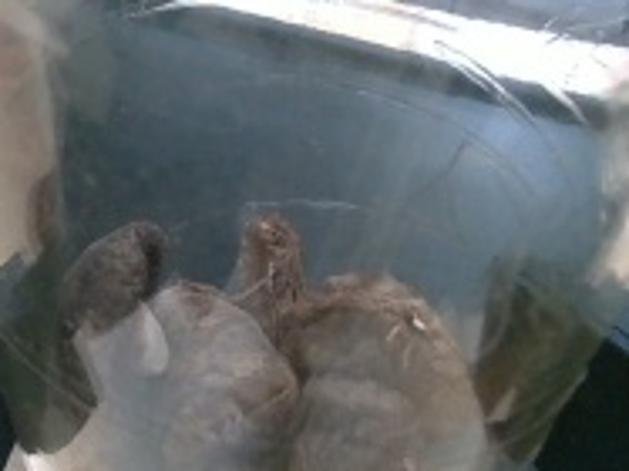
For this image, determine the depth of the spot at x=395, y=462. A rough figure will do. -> 7 cm.
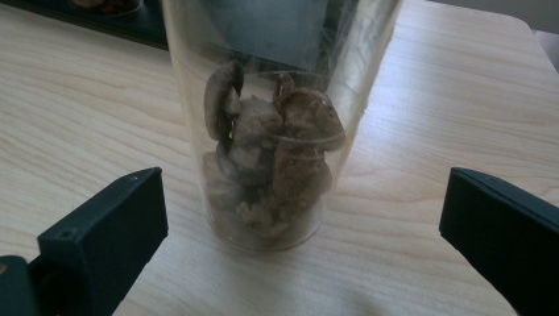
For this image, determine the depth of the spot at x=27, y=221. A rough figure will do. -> 13 cm.
